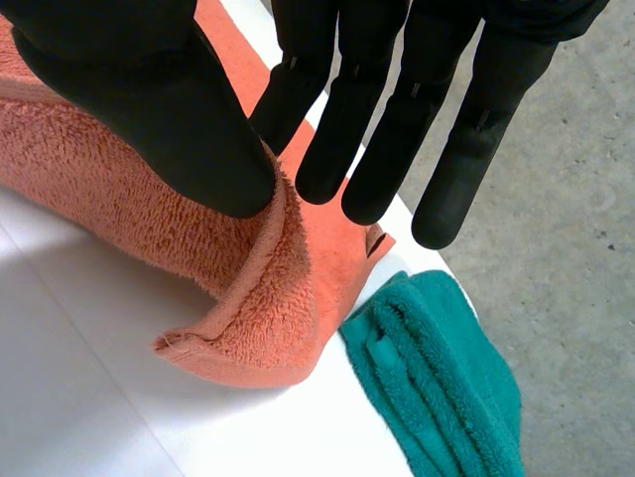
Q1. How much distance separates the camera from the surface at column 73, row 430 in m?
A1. Maybe 0.141 m.

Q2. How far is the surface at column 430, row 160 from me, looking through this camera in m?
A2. It's roughly 0.604 m from the lens.

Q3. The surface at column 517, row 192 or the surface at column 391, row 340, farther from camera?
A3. The farther one is the surface at column 517, row 192.

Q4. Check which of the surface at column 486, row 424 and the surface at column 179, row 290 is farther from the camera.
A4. The farther one is the surface at column 486, row 424.

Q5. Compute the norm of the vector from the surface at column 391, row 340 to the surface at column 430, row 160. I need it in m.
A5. Just about 0.404 m.

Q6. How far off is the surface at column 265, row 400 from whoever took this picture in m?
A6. It's roughly 0.209 m from the lens.

